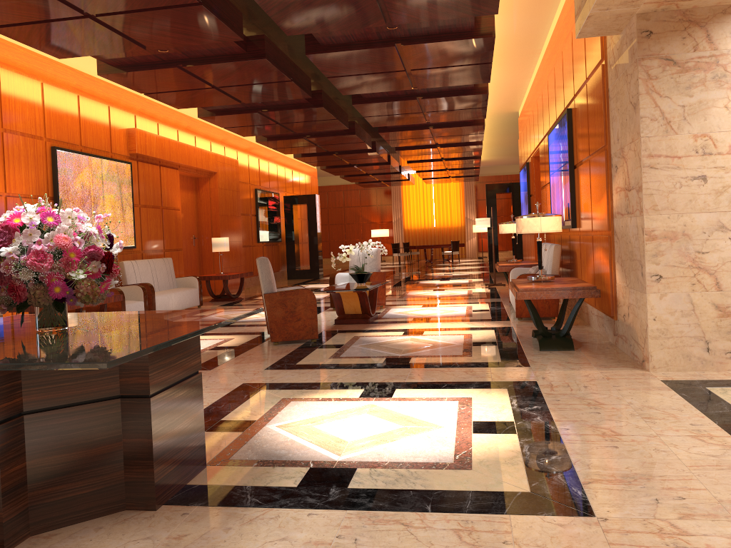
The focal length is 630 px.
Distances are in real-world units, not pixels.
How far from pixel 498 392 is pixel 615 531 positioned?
6.88 ft

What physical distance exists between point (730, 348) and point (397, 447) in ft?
9.63

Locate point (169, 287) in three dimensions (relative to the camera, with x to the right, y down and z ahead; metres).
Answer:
(-3.43, 0.69, 11.08)

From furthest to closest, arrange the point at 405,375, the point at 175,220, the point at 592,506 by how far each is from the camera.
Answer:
the point at 175,220 → the point at 405,375 → the point at 592,506

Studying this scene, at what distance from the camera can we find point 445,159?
18.5m

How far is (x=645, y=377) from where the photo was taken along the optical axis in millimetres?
4666

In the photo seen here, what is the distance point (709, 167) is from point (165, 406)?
4180mm

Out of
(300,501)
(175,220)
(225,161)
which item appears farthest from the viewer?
(225,161)

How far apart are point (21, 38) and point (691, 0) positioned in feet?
20.0

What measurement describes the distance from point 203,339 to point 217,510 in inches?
201

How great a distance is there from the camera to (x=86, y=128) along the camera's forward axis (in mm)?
9537

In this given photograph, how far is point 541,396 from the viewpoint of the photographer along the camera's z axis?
168 inches

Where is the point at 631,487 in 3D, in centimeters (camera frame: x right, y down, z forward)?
(114, 103, 272)

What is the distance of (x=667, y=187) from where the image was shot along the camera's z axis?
4.79 meters

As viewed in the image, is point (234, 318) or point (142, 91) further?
point (142, 91)

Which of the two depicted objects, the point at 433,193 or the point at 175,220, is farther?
the point at 433,193

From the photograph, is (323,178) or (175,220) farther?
(323,178)

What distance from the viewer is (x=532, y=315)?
596 cm

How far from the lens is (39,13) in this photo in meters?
5.71

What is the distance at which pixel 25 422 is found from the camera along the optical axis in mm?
2502

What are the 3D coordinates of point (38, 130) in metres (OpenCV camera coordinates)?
(-4.37, -1.57, 8.45)

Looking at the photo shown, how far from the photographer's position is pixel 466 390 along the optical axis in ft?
14.9

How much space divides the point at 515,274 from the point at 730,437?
20.6 ft
